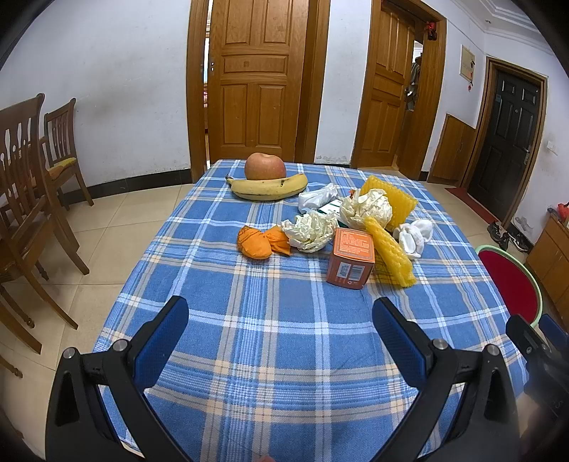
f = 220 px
spatial distance the banana at (269, 188) to the blue plaid cloth at (277, 331): 23 centimetres
camera range to the apple at (265, 166): 36 centimetres
distance from the orange carton at (350, 262) to the point at (266, 117): 179 centimetres
measured depth of the orange carton at (350, 262): 21 centimetres
the point at (323, 71) vs the banana at (269, 188) farther: the point at (323, 71)
dist the apple at (265, 166) to the point at (117, 253): 112 centimetres
distance camera to the blue plaid cloth at (277, 331): 19 centimetres
the point at (443, 95) camera distance: 147 centimetres
